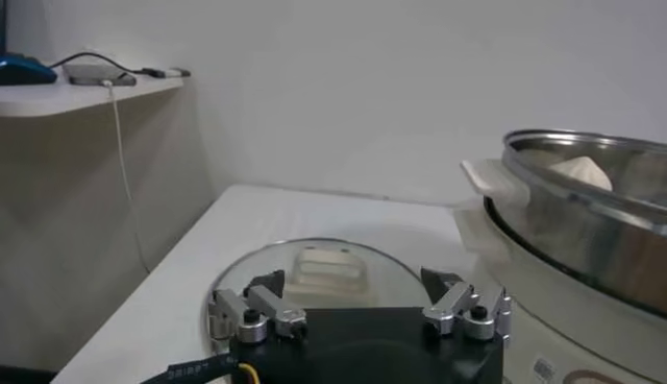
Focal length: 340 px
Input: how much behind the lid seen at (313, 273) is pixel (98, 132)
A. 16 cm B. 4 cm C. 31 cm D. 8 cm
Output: C. 31 cm
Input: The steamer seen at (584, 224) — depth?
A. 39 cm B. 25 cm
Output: B. 25 cm
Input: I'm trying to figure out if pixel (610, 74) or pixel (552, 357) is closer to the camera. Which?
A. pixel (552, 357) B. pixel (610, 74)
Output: A. pixel (552, 357)
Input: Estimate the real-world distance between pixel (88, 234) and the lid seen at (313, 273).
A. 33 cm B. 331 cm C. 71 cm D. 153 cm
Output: C. 71 cm
